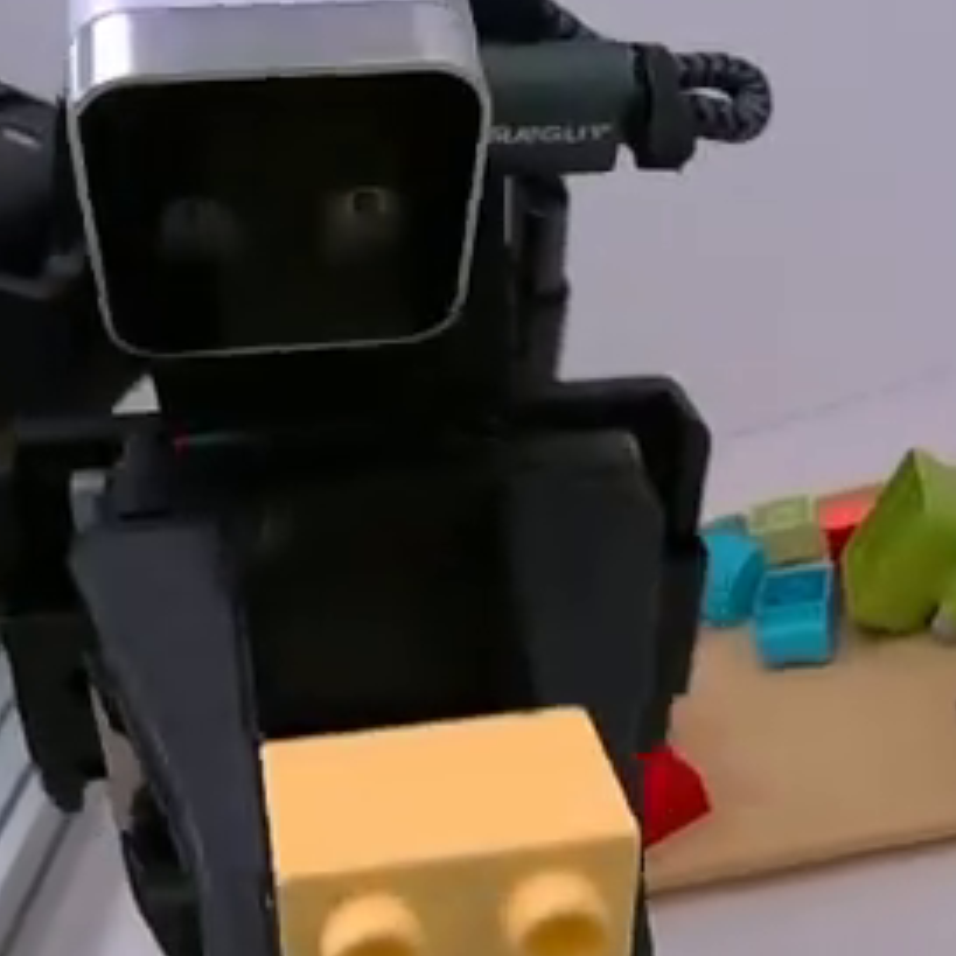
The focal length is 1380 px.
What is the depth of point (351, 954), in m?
0.117
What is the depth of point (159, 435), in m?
0.186
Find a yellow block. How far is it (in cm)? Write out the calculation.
Position in the image: (446, 947)
Edge pixels: (282, 942), (640, 899)
Size in pixels = √((640 − 282)² + (942 − 899)²) = 361 px
Physical size ≈ 3.1 cm
Depth = focal length × physical size ÷ size in pixels = 1380 × 3.1 ÷ 361 = 11.9 cm
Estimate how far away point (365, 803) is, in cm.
12.2
